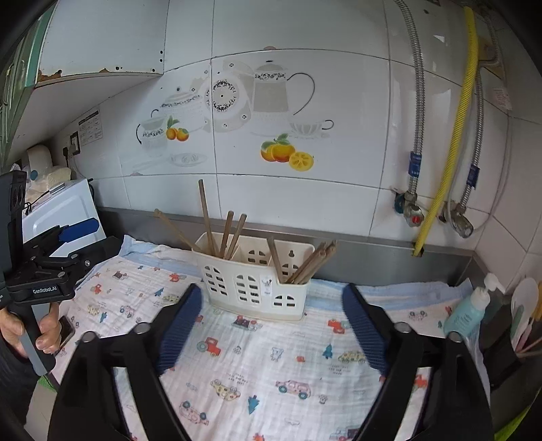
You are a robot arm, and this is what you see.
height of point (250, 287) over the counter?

approximately 0.086 m

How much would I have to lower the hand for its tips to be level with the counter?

approximately 0.237 m

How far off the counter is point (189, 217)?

approximately 0.108 m

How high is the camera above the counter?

approximately 0.337 m

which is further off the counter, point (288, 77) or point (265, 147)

point (288, 77)

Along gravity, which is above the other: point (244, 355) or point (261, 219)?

point (261, 219)

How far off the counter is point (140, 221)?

approximately 0.085 m

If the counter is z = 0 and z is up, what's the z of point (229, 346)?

approximately 0.000 m

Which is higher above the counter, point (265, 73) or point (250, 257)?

point (265, 73)

